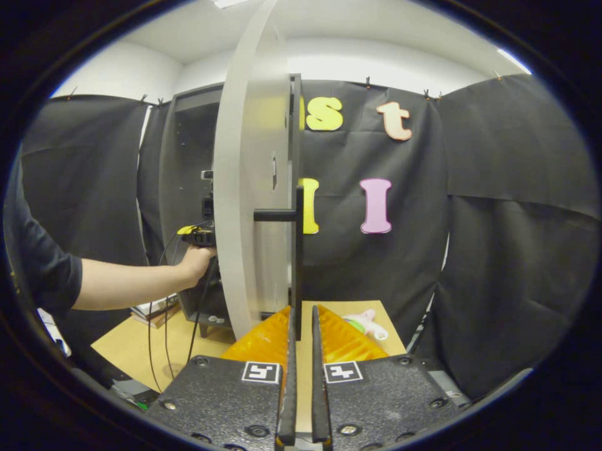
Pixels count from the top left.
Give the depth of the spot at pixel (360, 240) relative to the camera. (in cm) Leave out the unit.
108

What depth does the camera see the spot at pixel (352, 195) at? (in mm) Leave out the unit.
1071

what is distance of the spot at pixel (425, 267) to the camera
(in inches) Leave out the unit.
41

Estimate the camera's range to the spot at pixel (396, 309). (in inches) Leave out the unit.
43

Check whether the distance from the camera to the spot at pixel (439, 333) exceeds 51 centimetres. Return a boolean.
True

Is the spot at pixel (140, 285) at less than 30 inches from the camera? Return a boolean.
True

